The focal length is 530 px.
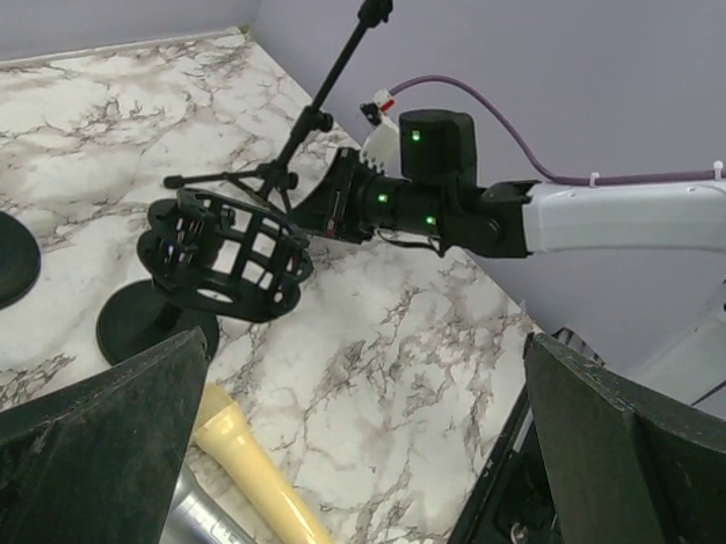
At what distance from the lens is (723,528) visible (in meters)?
0.06

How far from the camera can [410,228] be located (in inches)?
21.83

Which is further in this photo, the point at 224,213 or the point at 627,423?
the point at 224,213

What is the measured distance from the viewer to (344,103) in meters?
0.90

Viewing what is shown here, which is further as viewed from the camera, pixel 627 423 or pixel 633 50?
pixel 633 50

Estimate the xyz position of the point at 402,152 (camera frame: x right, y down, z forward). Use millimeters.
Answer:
(39, -116, 518)

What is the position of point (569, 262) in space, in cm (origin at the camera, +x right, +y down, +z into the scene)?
(32.5, -1.5, 82.1)

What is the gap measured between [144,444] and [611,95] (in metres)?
0.74

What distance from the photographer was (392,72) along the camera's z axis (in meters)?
0.83

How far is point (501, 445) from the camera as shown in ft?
2.16

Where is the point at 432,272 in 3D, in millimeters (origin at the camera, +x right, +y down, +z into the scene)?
(103, 0, 786)

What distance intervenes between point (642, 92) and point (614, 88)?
1.39 inches

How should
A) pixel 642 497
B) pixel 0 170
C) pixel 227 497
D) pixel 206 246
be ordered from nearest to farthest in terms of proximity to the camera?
pixel 642 497 → pixel 206 246 → pixel 227 497 → pixel 0 170

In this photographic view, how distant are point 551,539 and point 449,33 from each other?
681mm

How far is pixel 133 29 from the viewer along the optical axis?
732 millimetres

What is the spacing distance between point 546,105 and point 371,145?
30.6cm

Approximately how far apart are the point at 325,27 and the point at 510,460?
2.318 feet

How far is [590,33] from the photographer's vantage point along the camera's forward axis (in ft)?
2.19

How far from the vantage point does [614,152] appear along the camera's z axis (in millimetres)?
716

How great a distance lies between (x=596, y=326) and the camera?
84.9 centimetres

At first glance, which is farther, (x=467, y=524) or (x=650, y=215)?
(x=467, y=524)

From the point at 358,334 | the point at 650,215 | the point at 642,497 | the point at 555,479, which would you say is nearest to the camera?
the point at 642,497

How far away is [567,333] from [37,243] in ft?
2.48
